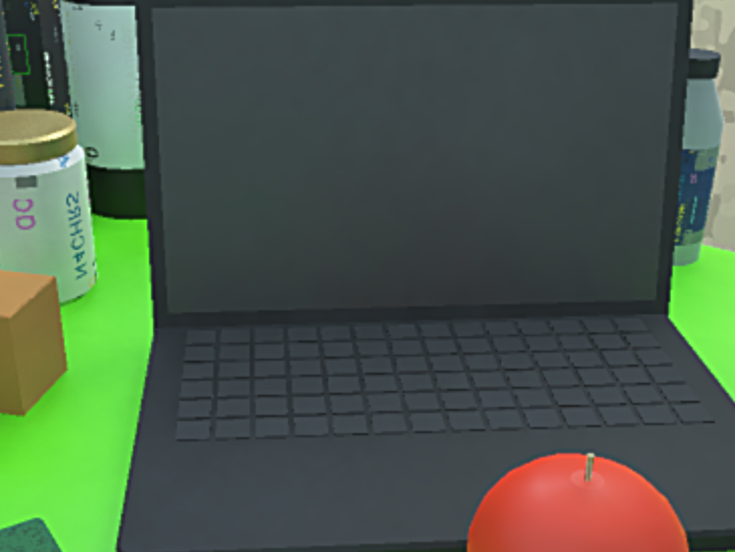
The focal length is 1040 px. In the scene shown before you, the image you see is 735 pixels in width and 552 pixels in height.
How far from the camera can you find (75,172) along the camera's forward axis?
61.6 cm

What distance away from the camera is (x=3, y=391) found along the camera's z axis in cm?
52.0

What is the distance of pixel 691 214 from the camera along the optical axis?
700 mm

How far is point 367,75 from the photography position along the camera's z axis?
1.878ft

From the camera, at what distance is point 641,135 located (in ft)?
1.955

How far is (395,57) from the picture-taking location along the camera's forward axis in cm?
57.2

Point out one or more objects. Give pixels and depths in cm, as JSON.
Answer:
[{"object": "block", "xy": [1, 341], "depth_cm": 50.7}, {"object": "jar", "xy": [29, 198], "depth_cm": 59.8}]

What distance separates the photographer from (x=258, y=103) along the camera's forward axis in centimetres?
57.0
